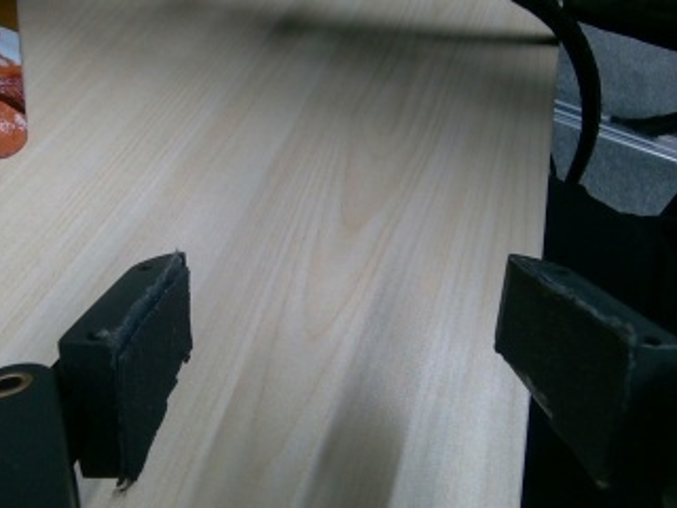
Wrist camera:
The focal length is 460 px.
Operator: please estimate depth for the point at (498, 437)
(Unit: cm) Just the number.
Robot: 13.6
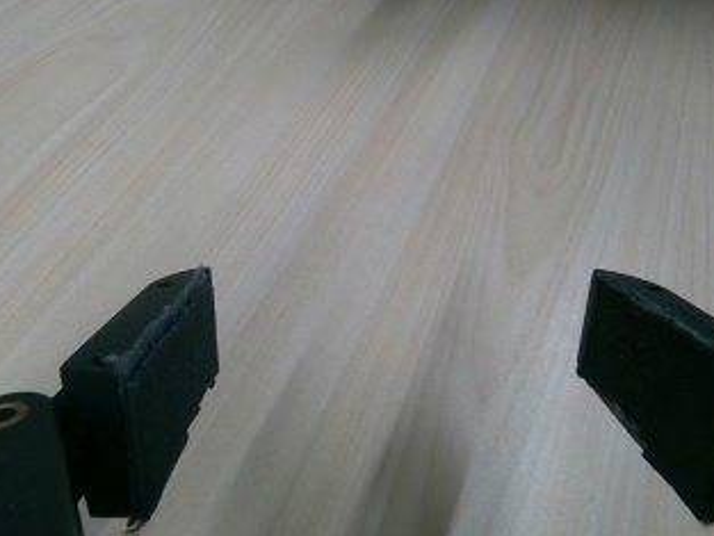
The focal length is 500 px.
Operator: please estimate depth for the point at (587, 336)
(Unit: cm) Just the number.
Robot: 9.5
